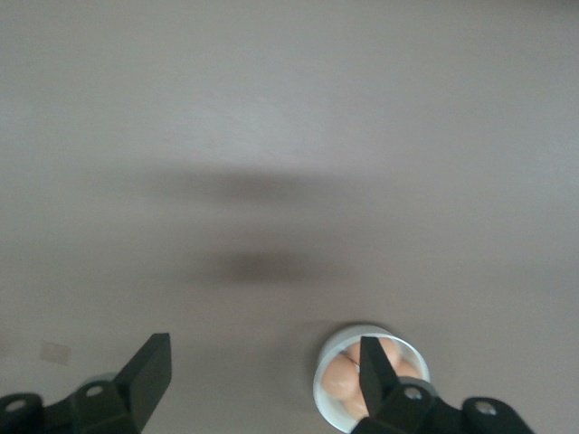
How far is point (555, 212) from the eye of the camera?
1.297 feet

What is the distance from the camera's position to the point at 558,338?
1.384 ft

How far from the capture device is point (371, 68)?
0.355m

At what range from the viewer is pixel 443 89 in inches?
14.31

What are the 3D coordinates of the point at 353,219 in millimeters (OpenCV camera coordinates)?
(66, 1, 379)

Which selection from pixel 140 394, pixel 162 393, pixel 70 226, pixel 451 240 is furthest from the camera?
pixel 451 240

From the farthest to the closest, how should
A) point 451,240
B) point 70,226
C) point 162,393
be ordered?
point 451,240
point 70,226
point 162,393

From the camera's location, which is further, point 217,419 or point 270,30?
point 217,419

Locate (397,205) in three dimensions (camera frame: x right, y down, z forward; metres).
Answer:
(0.115, -0.014, 0.380)

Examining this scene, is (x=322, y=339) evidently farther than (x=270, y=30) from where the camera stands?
Yes

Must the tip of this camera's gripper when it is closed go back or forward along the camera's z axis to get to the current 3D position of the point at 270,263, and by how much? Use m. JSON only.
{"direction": "forward", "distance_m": 0.216}

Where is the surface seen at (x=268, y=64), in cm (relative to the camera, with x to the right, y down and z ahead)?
(-2.3, -15.3, 34.7)

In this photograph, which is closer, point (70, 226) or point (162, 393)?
point (162, 393)

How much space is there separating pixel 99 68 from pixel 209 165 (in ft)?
0.455

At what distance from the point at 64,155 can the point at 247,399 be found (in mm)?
329

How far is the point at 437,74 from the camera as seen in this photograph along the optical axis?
361 millimetres

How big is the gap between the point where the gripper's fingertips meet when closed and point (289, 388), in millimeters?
278

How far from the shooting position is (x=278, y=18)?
1.119 ft

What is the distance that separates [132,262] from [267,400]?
21.9 cm

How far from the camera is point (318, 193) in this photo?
0.372 m

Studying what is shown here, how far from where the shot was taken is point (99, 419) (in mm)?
95

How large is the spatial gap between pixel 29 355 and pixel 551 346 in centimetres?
60.4

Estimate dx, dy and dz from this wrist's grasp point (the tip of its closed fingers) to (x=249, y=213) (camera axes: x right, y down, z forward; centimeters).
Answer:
(-3.4, -6.5, 20.6)

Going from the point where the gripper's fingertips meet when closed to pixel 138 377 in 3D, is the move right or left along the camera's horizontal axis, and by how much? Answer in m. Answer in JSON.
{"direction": "left", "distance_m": 0.042}

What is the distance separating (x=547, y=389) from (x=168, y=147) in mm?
532

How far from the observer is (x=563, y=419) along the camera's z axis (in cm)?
43.9

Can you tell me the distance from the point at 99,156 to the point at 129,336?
195 mm
